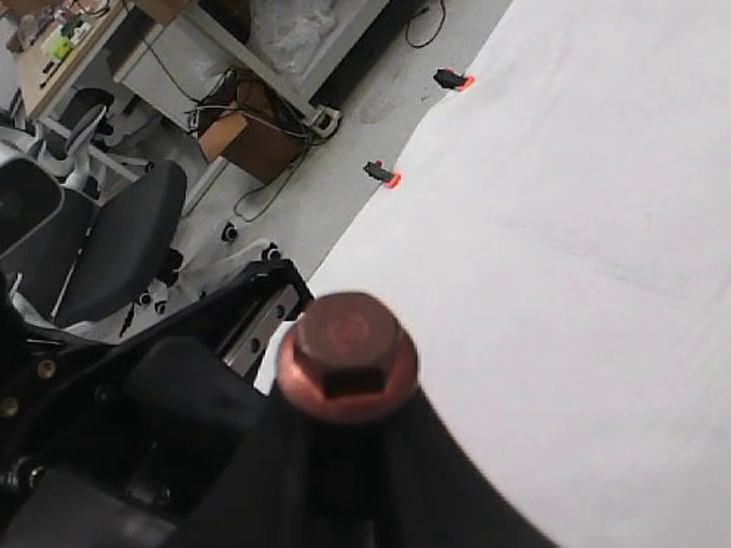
**How far back from the lens is the copper bolt at (348, 360), in centimetres?**
9.7 cm

**How broad is the copper bolt at (348, 360), in centimetres?**
1.9 cm

